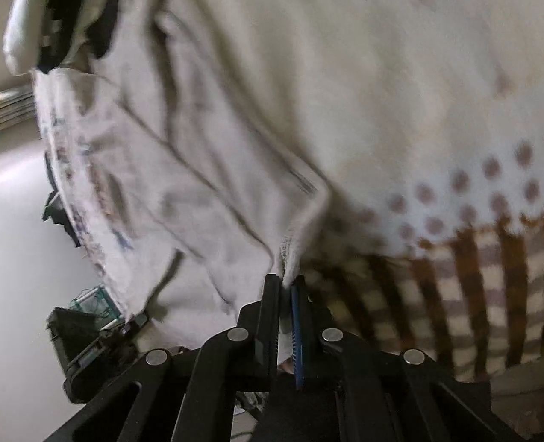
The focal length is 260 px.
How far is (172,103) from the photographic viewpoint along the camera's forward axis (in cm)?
18.4

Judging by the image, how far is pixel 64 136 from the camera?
50.2 centimetres

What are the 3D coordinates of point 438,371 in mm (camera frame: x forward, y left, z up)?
(53, -45, -42)

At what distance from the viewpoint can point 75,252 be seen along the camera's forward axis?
1677 mm

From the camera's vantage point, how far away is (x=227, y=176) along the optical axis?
0.180 meters

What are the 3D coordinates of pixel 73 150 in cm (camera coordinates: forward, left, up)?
(48.1, 47.7, 15.9)

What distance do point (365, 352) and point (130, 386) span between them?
0.067 m

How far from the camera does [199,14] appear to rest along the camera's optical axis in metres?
0.137

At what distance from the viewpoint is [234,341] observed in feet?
0.245

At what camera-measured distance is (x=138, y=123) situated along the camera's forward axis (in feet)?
0.693

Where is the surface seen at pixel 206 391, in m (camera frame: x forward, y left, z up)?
(0.054, 0.017, -0.042)

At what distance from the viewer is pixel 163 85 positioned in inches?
7.01

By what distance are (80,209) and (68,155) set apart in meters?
0.156

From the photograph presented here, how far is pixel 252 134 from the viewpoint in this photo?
166 mm
